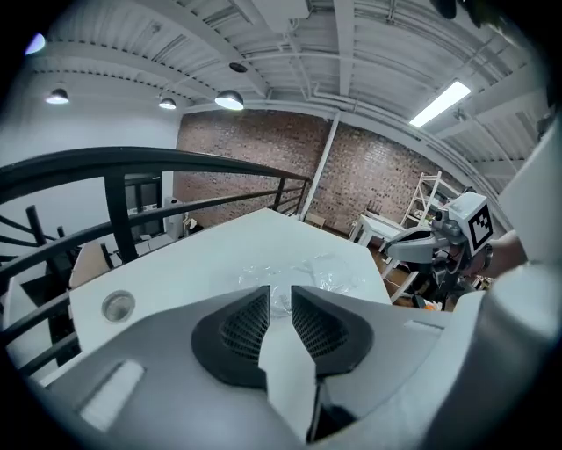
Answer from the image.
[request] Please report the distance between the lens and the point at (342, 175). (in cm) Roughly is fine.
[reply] 263
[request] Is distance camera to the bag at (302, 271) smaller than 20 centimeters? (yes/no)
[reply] no
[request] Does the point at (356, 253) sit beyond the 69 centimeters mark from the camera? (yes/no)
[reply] no
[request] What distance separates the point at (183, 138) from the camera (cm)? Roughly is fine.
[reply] 398
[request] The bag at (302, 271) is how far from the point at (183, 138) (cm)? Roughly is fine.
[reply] 625
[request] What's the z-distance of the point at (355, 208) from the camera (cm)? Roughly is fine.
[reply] 270
